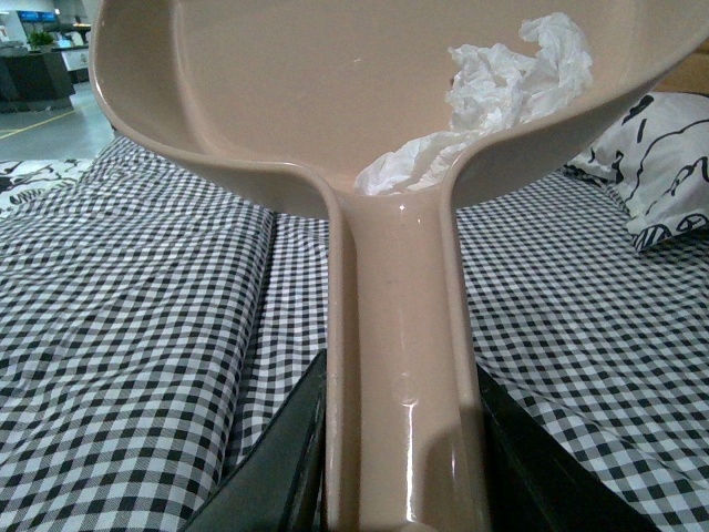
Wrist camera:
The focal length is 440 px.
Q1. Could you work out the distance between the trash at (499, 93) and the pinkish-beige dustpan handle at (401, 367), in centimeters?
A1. They're about 11.5 cm apart.

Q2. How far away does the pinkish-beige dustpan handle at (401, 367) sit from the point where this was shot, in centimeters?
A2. Close to 8.8 cm.

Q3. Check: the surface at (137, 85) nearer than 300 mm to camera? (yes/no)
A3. Yes

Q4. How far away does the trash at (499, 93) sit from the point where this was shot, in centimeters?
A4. Roughly 15.6 cm.

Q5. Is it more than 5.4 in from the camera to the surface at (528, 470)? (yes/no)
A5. No

